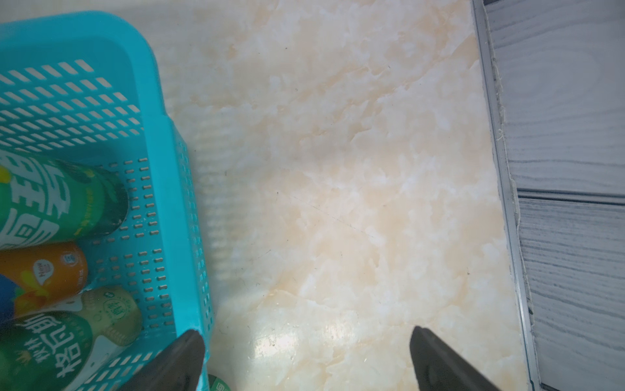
Operator: How far away does the table near x=337, y=170 sit from the point where this was shot? A rough figure will do.
Robot: 234 mm
Operator: Which is closer to the camera if you compare the point at x=518, y=353 and the point at x=137, y=47?
Robot: The point at x=137, y=47
Operator: How far is the point at x=319, y=377 from me, looking through this camera? A rough figure will do.
Robot: 234 mm
Operator: The table near x=337, y=170 and the point at x=300, y=122: distance? A rough figure will do.
Robot: 62 mm
Operator: Find the distance between the point at x=359, y=246 and the camera. A rough figure will do.
Robot: 235 mm
Operator: Tell me the distance from the camera to the point at x=547, y=217. A rough figure will do.
Robot: 252 mm
